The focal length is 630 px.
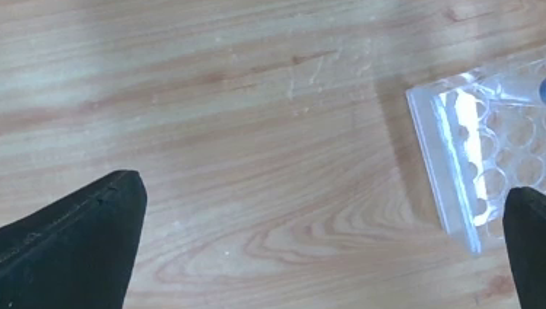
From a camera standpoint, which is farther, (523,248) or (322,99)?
(322,99)

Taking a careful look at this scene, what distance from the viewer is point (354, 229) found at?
1.007 feet

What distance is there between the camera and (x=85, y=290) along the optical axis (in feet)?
0.398

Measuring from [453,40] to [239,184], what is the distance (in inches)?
4.81

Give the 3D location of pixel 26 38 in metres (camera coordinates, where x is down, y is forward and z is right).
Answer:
(-0.050, 0.275, -0.105)

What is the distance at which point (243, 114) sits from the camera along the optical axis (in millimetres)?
290

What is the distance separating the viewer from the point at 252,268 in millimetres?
306

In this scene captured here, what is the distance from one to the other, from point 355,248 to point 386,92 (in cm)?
7.8

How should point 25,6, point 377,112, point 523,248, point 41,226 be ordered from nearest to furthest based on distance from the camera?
point 41,226, point 523,248, point 25,6, point 377,112

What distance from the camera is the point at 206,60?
0.931 ft

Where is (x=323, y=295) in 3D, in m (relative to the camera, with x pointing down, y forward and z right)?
(0.068, 0.312, 0.026)

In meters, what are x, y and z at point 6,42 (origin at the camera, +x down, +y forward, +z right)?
(-0.048, 0.275, -0.113)

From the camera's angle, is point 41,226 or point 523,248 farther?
point 523,248

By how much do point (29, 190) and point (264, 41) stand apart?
0.123 metres

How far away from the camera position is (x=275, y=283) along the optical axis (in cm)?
30.9

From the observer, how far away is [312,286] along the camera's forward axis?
311mm

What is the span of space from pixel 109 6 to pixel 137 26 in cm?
1.4

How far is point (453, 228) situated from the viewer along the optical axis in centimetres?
30.1

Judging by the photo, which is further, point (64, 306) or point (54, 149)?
point (54, 149)

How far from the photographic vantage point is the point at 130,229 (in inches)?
5.76

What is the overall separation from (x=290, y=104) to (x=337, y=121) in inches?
0.93

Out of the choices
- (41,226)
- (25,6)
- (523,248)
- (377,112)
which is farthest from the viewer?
(377,112)

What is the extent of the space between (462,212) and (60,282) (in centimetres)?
22.3
